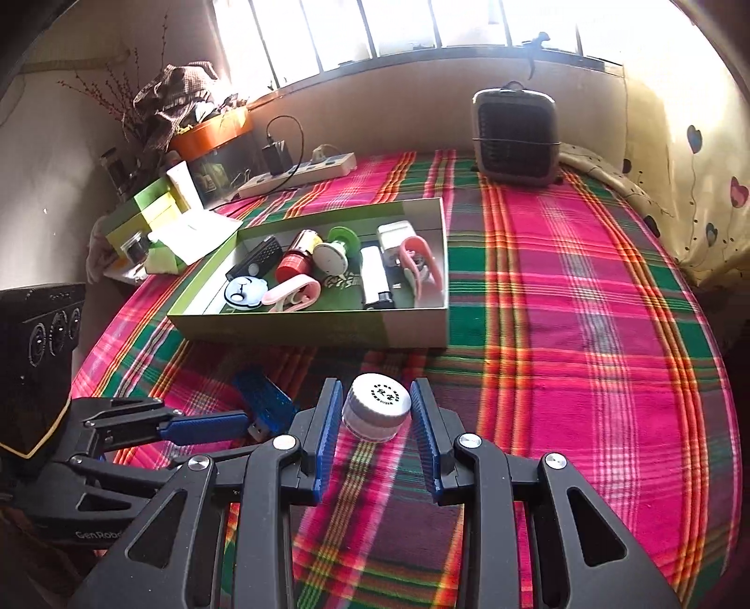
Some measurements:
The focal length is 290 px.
To set a cup down right next to the cloth located at <581, 350>, which side of the image should it go on, right or left? Answer in JSON.
=> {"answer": "right"}
If the picture were mirrored top-to-bottom, would the green-and-white spool then sit nearer the top edge than the small bottle located at <376, 406>? Answer in JSON.
=> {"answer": "no"}
If a fog effect that thickens with distance were added to this image, which of the green-and-white spool or the small bottle located at <376, 406> would stay more clearly visible? Answer in JSON.
=> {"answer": "the small bottle"}
If the camera's view of one object were obstructed by the other after lining them up, which would be doing the obstructing, the green-and-white spool or the small bottle located at <376, 406>? Answer in JSON.
=> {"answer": "the small bottle"}
